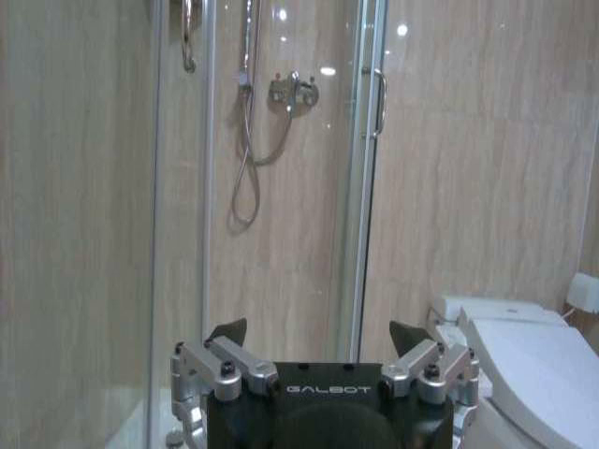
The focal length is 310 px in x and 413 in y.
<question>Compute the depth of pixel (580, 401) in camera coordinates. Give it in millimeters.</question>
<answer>858 mm.</answer>
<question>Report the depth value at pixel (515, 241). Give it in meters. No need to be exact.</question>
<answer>Maybe 1.41 m.</answer>
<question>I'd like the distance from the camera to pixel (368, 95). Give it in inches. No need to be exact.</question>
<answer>Maybe 37 in.</answer>
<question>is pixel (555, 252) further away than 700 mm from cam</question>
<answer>yes</answer>
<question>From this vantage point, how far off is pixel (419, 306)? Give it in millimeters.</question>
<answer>I'd say 1402 mm.</answer>
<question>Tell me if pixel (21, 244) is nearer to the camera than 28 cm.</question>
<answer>no</answer>
